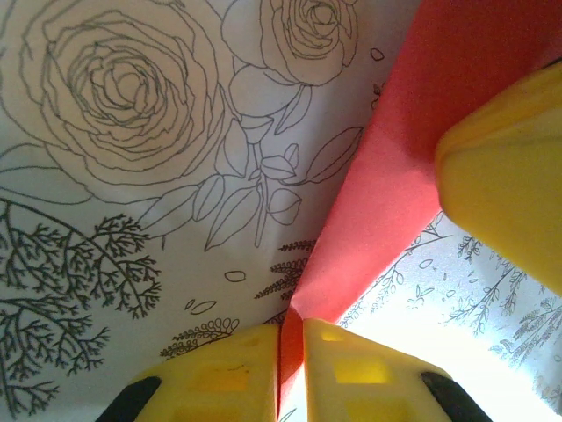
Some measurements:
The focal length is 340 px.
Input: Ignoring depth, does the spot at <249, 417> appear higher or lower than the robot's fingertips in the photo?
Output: lower
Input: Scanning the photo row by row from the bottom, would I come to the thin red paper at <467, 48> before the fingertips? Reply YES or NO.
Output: NO
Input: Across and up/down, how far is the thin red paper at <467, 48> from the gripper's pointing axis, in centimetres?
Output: 4.5 cm right, then 7.1 cm up
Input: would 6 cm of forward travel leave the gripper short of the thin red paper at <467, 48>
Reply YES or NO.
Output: NO
